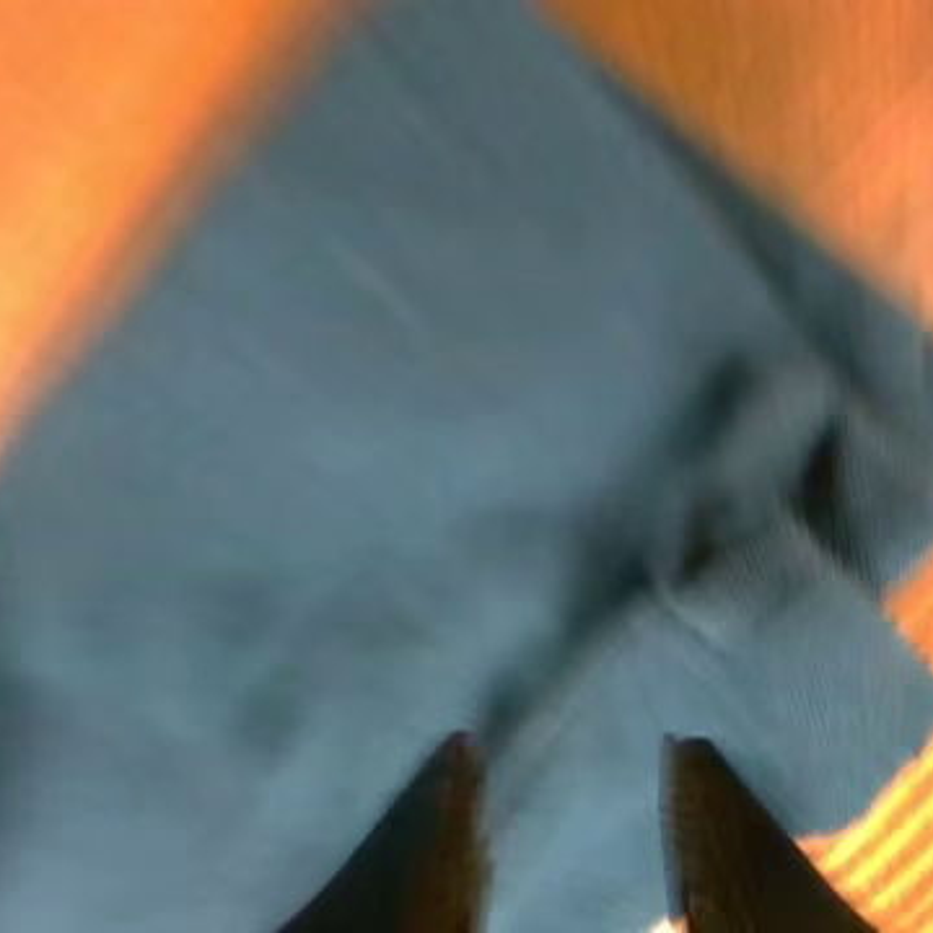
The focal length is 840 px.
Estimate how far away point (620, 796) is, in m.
0.18
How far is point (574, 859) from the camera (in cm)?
18.1
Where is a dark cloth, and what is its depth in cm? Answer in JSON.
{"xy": [478, 467], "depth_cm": 16.4}
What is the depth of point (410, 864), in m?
0.07
